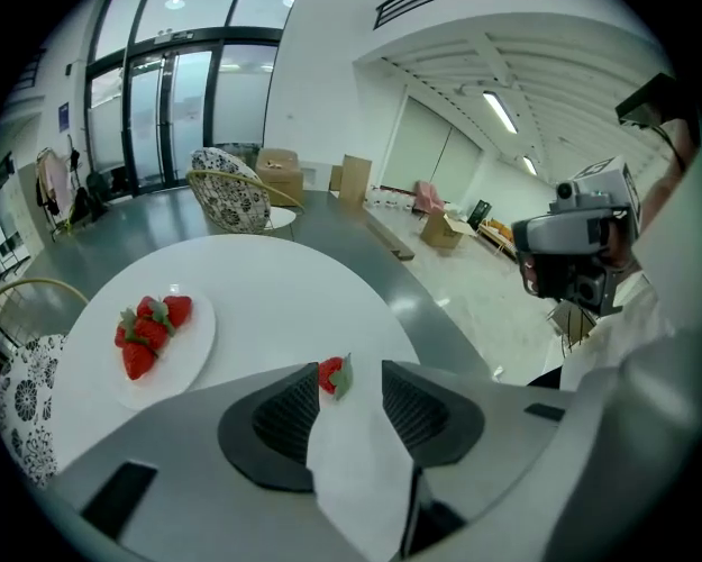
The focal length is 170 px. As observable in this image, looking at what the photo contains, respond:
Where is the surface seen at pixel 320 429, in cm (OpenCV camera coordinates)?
(-2.6, 12.5, 11.5)

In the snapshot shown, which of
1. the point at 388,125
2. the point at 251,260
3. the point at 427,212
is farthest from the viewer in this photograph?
the point at 427,212

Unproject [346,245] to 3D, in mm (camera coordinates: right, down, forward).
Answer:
(-44, -351, 1653)

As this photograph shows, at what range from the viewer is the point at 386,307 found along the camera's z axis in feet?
0.781

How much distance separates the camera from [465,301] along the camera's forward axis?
1957 millimetres

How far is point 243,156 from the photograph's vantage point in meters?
2.274

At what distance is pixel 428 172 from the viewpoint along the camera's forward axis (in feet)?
12.546

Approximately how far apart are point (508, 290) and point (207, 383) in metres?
4.037

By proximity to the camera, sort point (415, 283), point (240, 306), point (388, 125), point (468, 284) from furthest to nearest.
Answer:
point (388, 125) → point (468, 284) → point (415, 283) → point (240, 306)

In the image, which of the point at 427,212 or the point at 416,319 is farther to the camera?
the point at 427,212

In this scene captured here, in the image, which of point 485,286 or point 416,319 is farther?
point 485,286

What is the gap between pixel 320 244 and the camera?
1566 mm

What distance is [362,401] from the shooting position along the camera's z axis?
0.459 feet

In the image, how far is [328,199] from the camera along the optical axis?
103.87 inches

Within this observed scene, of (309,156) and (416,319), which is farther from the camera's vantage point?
(309,156)

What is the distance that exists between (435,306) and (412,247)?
1.598 meters

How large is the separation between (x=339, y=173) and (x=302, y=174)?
133.7 cm

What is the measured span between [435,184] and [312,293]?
5.416 metres

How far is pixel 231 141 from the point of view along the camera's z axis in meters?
2.014

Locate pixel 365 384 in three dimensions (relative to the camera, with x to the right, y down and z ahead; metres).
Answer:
(0.014, 0.103, 0.153)

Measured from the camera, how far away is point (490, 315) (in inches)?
74.75

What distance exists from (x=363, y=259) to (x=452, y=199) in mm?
5171

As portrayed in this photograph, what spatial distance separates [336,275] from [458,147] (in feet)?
18.898
